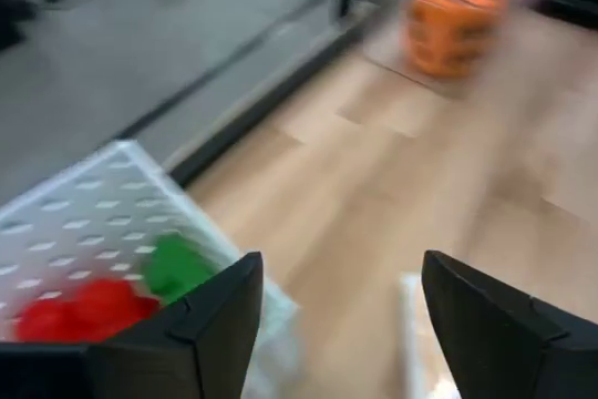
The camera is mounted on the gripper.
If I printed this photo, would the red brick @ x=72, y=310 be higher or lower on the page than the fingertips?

The red brick @ x=72, y=310 is lower in the photo.

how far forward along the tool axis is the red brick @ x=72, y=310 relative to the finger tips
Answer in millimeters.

Close to 80 millimeters.

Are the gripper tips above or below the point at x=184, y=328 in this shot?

In the shot, the gripper tips are above the point at x=184, y=328.

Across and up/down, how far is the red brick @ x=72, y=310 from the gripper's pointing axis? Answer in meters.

Move 0.154 meters left and 0.078 meters down.

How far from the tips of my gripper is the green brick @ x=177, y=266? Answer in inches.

Around 7.1 inches, I'd say.

